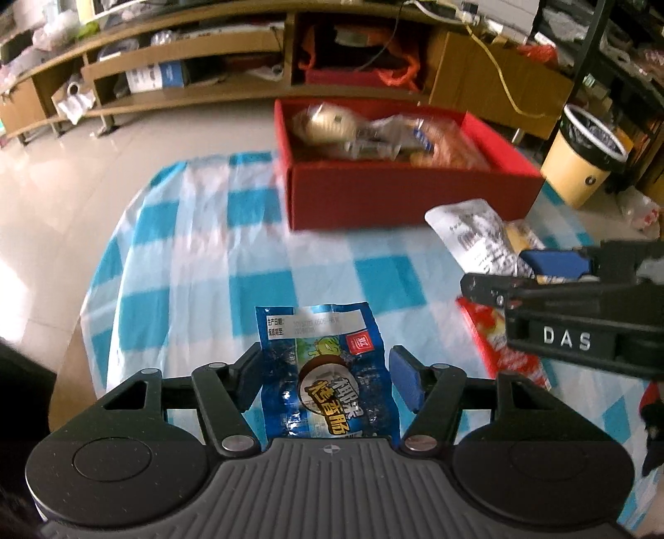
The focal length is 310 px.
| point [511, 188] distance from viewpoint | 28 cm |
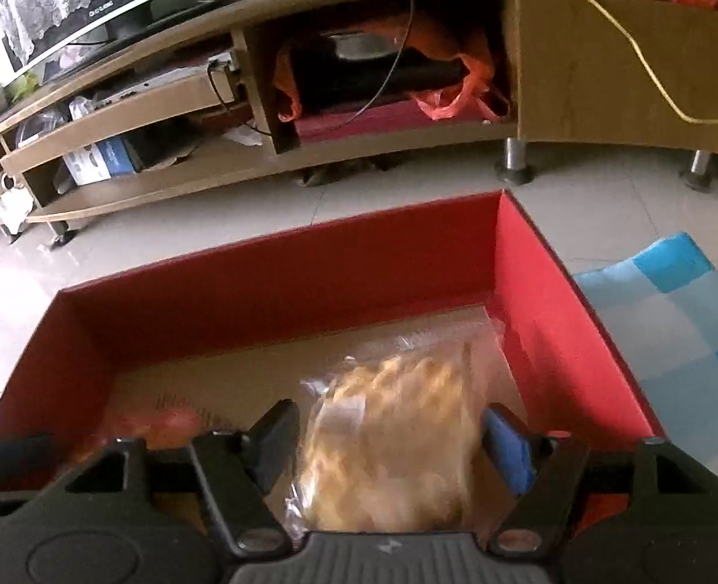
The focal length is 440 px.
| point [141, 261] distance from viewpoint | 82 cm |
